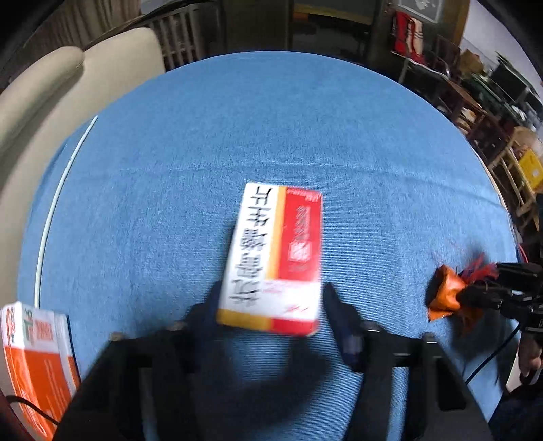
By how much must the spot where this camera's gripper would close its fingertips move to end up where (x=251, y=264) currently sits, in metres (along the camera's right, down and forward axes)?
(-0.008, -0.021, -0.039)

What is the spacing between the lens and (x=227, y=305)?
0.279ft

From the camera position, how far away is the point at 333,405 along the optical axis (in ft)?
0.33

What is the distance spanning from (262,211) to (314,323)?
0.192 ft

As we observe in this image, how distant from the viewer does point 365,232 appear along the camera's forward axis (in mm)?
156

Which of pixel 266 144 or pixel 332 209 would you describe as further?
pixel 266 144

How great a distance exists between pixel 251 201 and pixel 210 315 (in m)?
0.06

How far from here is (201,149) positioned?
0.20 meters

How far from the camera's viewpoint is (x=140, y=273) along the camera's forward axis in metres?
0.14

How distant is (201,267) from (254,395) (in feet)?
0.32

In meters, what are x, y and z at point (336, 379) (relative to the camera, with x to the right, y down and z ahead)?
(0.044, 0.099, 0.110)

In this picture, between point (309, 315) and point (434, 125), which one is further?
point (434, 125)

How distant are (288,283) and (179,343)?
0.05 meters

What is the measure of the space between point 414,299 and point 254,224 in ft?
0.45

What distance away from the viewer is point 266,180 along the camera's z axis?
0.581 ft

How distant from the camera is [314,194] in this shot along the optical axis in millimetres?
109

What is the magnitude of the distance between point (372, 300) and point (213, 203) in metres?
0.15

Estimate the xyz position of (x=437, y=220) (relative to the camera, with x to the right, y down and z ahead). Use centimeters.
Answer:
(17.0, -1.3, 16.2)

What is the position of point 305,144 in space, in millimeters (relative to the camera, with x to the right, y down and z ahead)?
(36, -92, 199)

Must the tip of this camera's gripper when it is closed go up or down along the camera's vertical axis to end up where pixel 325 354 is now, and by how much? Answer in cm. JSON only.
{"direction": "down", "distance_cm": 4.6}

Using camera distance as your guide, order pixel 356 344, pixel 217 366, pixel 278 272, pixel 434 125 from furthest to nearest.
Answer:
pixel 434 125 > pixel 217 366 > pixel 278 272 > pixel 356 344

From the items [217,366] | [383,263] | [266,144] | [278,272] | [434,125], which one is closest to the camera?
[278,272]

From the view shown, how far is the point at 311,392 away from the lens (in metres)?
0.11

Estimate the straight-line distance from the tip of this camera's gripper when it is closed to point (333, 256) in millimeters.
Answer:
52

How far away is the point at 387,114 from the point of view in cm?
23.9

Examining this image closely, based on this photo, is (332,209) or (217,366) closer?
(217,366)

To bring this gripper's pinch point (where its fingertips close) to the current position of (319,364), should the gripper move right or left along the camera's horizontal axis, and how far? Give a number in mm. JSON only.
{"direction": "right", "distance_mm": 32}
